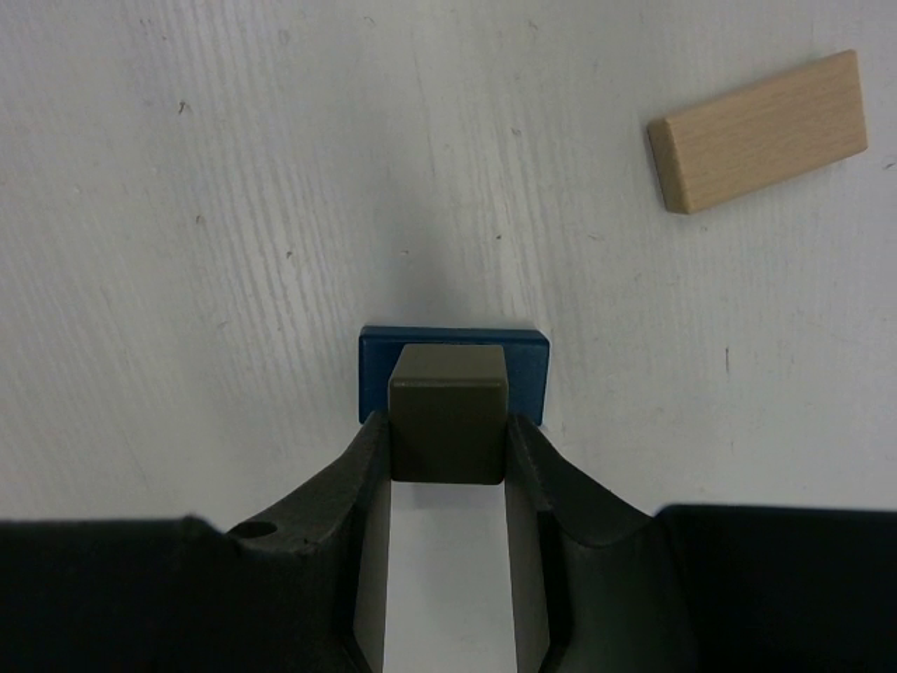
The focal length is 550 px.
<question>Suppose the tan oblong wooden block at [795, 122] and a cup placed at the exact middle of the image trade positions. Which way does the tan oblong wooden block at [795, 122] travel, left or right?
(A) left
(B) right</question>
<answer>(A)</answer>
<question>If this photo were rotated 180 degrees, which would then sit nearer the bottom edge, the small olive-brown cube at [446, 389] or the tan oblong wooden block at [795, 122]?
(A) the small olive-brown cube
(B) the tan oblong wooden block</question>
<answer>(B)</answer>
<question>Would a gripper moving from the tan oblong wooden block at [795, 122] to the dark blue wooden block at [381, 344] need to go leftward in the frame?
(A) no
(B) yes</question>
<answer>(B)</answer>
